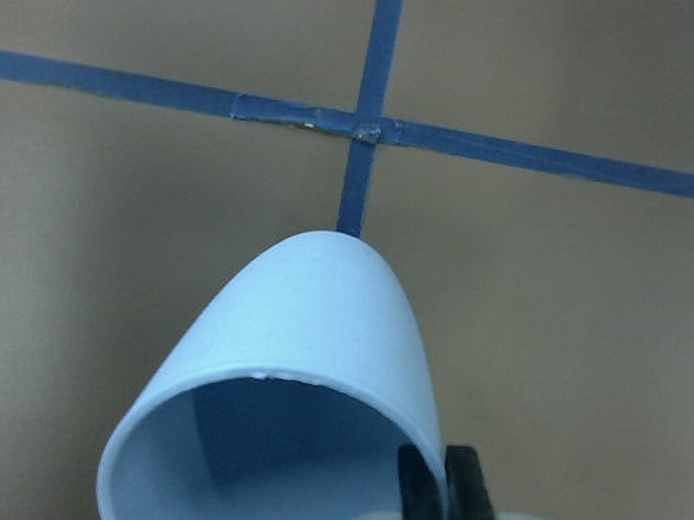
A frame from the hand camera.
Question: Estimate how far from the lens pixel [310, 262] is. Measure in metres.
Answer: Around 0.190 metres.

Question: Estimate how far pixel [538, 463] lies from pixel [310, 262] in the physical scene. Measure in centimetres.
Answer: Around 15.2 centimetres.

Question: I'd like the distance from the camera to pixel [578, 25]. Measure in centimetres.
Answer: Around 24.6 centimetres.

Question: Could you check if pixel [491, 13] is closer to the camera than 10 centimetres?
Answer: No.

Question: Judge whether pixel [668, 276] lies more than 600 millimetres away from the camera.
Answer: No.

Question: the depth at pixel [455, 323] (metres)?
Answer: Around 0.260 metres.

